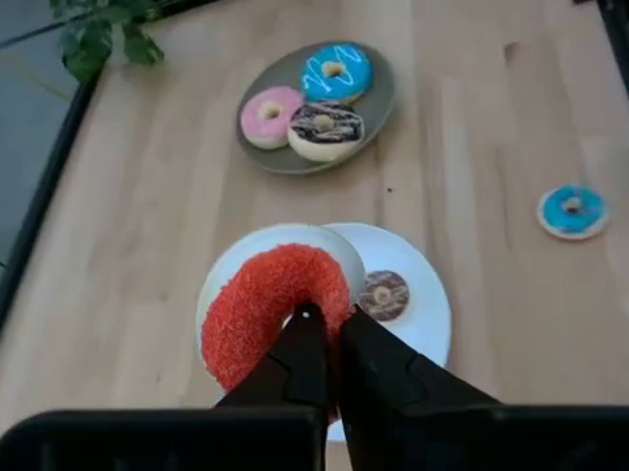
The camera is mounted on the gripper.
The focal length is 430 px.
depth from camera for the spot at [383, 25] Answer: About 55.6 cm.
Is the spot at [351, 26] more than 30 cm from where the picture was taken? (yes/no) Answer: Yes.
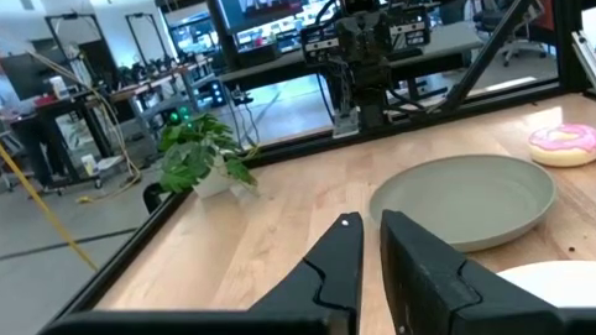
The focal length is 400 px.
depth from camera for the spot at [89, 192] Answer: About 415.3 cm.
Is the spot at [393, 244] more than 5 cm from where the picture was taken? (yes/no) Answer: Yes.
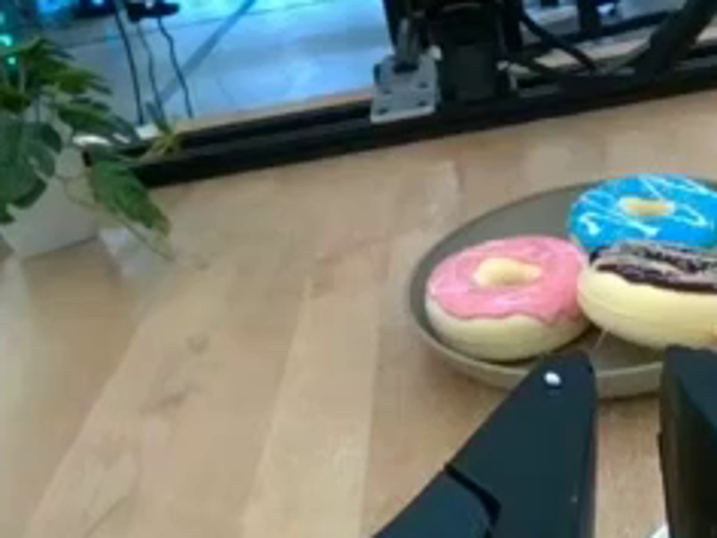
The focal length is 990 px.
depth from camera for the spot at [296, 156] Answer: About 77.3 cm.
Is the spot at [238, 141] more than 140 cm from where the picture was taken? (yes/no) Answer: No.
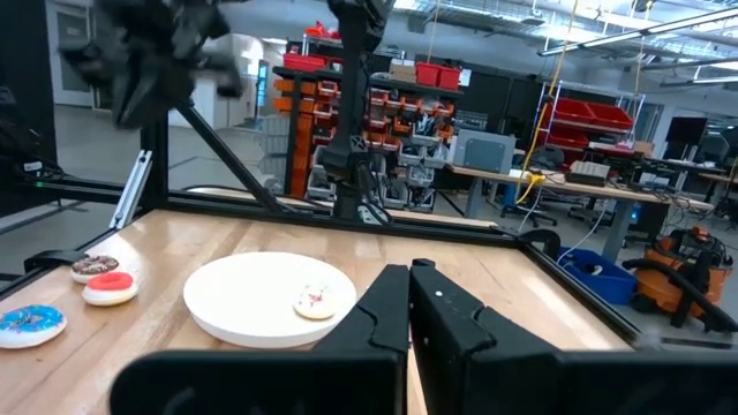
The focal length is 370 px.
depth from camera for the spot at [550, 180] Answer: About 233.6 cm.
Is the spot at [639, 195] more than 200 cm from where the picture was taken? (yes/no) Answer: Yes.
